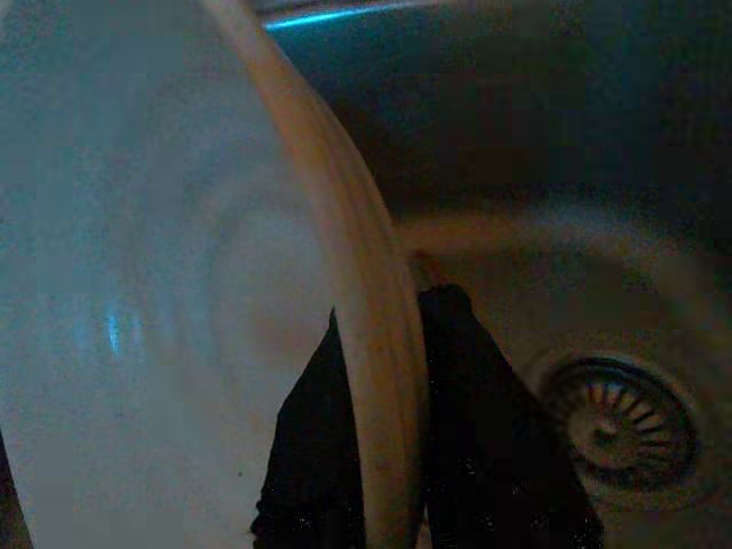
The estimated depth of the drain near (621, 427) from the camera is 27.9 cm.
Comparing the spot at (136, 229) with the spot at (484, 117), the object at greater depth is the spot at (484, 117).
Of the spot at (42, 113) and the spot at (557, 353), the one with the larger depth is the spot at (557, 353).
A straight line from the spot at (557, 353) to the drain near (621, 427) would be 5.6 cm long.
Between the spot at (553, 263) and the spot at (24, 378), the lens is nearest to the spot at (24, 378).
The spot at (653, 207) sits 29.5 cm from the camera.
